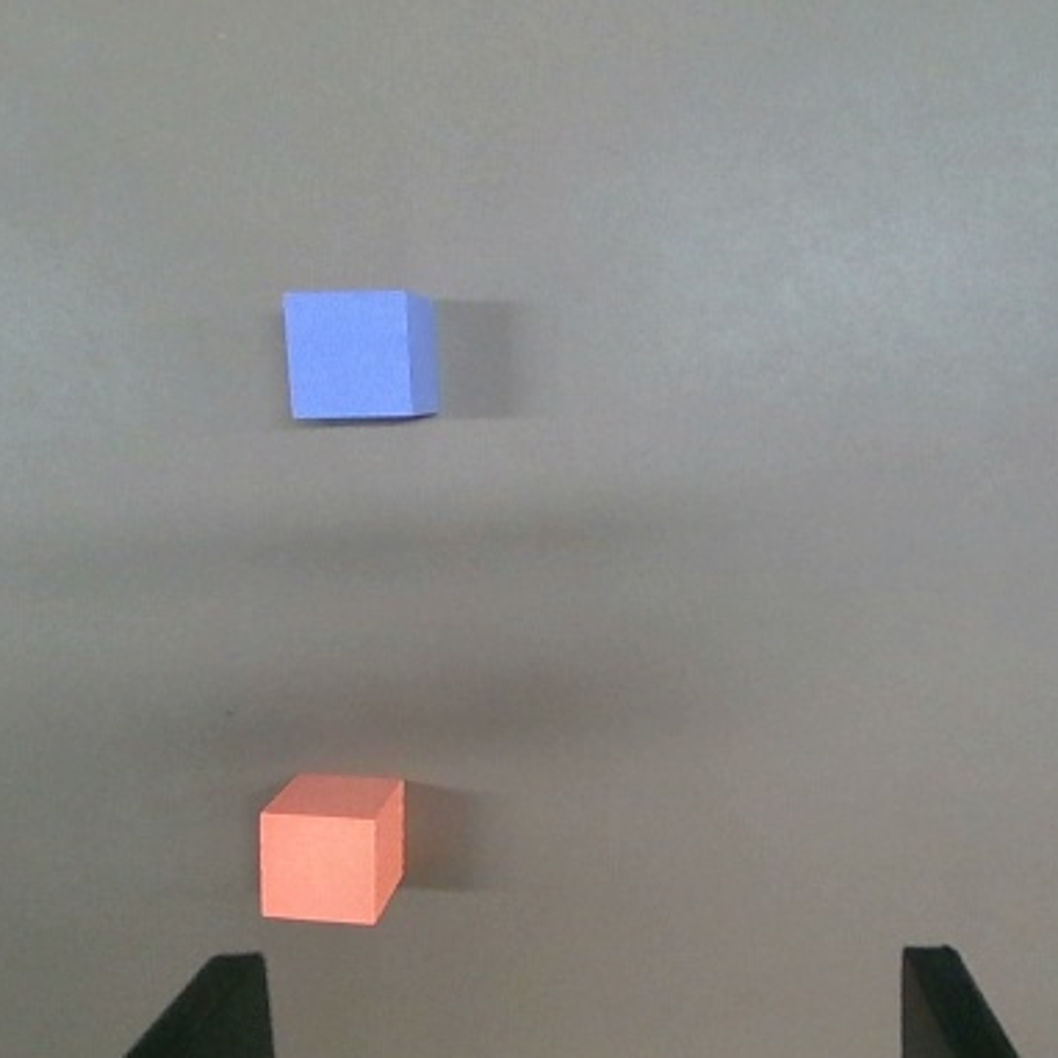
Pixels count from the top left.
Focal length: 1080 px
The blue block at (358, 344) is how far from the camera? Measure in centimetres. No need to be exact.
51 centimetres.

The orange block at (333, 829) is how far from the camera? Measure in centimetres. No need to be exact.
56 centimetres.

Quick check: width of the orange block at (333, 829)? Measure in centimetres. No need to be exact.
7 centimetres.

